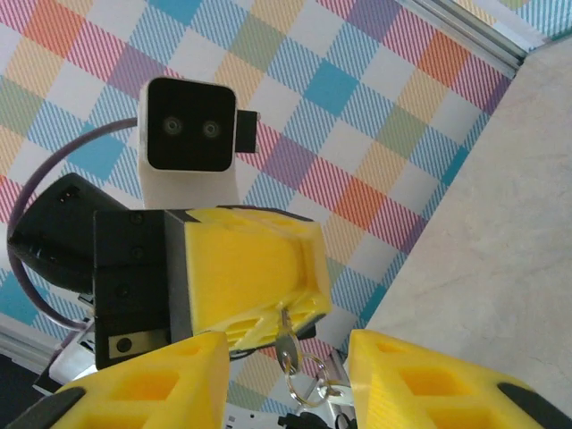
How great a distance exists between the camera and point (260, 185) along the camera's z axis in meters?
0.731

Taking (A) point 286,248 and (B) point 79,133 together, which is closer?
(A) point 286,248

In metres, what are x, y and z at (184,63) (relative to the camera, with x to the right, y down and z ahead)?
(-0.193, -0.301, 0.691)

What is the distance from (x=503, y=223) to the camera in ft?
1.636

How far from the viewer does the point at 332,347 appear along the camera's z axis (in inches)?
30.99

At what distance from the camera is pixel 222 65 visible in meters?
0.698

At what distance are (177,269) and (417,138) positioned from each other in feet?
2.386

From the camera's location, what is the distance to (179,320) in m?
0.127

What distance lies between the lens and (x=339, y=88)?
722mm

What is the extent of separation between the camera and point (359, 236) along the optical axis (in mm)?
761

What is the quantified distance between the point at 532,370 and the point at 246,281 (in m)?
0.393

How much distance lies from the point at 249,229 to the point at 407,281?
0.608 metres

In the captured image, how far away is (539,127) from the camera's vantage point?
53.3cm

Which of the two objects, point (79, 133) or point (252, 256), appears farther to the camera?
point (79, 133)

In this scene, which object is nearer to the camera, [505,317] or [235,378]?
[505,317]

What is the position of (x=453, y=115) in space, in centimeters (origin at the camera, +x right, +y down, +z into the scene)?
(36.8, -21.4, 74.8)

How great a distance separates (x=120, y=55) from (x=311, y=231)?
2.392 ft

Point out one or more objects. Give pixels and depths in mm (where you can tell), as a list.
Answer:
- thin wire ring (308, 386)
- key (285, 344): 110 mm
